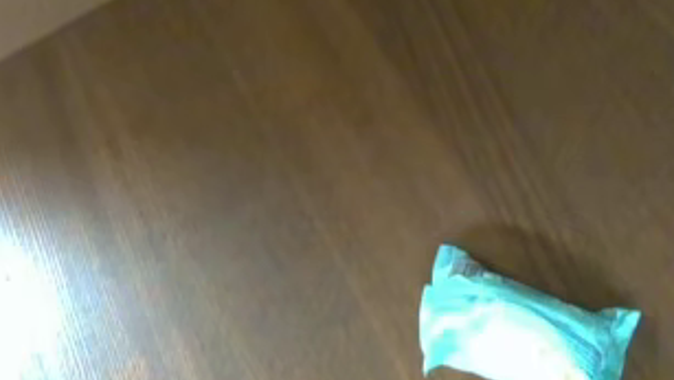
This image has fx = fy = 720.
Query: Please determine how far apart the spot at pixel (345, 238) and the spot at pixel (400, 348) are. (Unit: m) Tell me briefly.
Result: 0.078 meters
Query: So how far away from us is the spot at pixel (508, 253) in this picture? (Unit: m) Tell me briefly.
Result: Estimated at 0.439 meters.
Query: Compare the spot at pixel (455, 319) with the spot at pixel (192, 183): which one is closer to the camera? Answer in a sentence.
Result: I'd say the spot at pixel (455, 319).
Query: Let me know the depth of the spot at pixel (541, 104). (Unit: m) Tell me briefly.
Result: 0.469 meters.
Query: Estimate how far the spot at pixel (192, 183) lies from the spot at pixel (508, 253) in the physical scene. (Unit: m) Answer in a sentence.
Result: It's about 0.215 meters.
